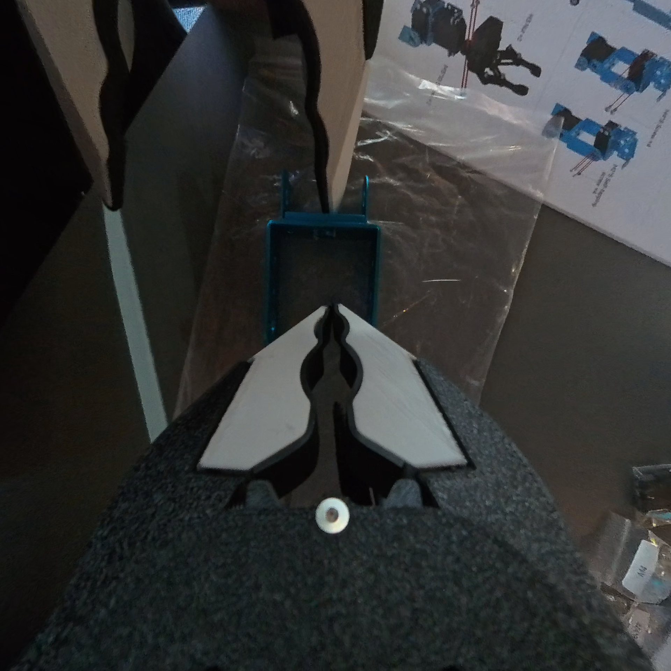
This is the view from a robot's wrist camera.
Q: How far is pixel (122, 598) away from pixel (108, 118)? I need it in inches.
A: About 5.7 inches apart.
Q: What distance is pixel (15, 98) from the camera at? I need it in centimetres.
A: That's 13.2 centimetres.
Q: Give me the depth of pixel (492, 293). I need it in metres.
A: Approximately 0.165 metres.
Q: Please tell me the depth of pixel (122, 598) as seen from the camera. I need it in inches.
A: The depth is 1.7 inches.
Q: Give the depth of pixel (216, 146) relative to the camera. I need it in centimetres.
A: Looks like 15.8 centimetres.
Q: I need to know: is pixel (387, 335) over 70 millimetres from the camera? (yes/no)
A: Yes
